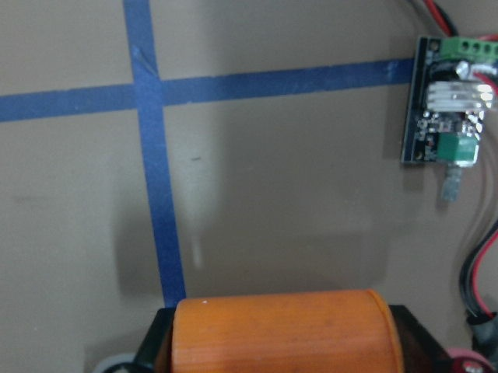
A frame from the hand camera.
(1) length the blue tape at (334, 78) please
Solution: Around 0.104 m.
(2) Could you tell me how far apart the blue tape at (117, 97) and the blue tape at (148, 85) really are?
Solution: Around 0.013 m.
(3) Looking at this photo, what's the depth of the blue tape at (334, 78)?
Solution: Around 0.150 m.
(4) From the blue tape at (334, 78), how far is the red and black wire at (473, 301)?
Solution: Around 0.125 m.
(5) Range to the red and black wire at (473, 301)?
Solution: Around 0.172 m.
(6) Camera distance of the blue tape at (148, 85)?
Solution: Around 0.145 m.
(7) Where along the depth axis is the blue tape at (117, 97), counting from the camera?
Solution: Around 0.145 m.
